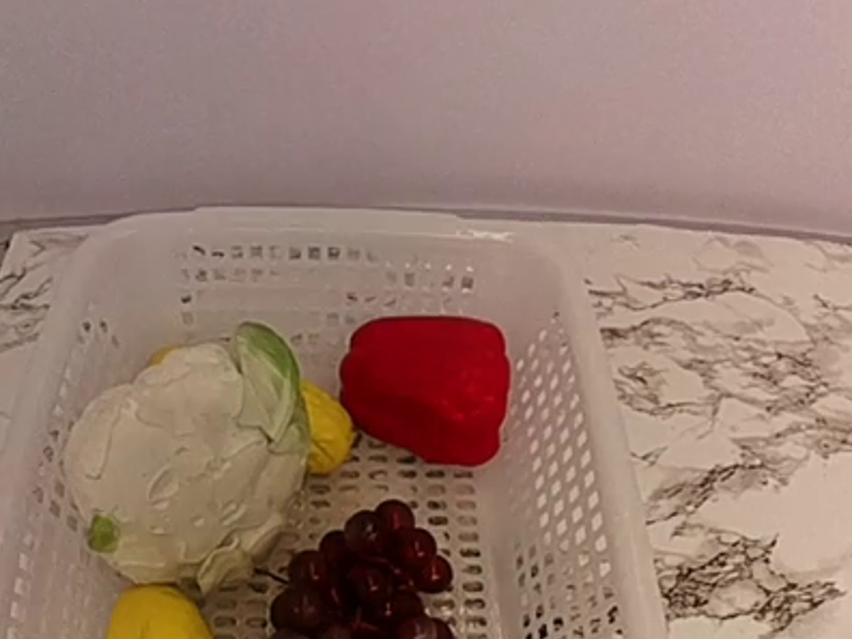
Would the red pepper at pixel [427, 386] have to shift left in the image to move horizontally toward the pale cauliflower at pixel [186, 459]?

yes

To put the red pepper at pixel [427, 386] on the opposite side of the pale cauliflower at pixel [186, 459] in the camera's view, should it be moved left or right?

left

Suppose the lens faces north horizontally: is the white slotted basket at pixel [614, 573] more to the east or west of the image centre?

east

